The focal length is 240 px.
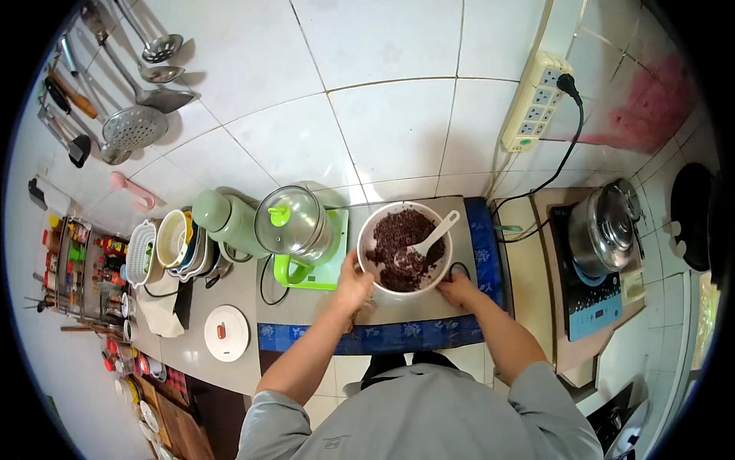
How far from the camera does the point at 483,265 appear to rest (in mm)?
597

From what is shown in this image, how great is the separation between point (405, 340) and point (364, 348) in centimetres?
11.1

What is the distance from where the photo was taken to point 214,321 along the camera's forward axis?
0.616 m

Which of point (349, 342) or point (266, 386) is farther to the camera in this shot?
point (349, 342)

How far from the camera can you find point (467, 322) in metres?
0.570

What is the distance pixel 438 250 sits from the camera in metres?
0.531

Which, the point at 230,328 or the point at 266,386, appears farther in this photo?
the point at 230,328

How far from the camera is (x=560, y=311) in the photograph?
0.494 meters

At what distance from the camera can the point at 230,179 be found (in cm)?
55.1

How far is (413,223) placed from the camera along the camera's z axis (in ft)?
1.757

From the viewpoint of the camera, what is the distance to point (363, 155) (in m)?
0.475

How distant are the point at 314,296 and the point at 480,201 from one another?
22.49 inches

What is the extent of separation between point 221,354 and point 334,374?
84.0 cm

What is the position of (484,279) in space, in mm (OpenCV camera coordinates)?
(324, 135, 586)

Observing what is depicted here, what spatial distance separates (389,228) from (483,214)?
32.1 centimetres

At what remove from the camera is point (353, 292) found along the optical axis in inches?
16.45

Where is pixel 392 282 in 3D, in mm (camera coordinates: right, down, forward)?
(56, 113, 505)

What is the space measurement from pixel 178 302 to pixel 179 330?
106mm

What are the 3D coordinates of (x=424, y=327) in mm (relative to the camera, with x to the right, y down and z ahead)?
(154, 259, 582)

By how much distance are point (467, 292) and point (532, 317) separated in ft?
1.009
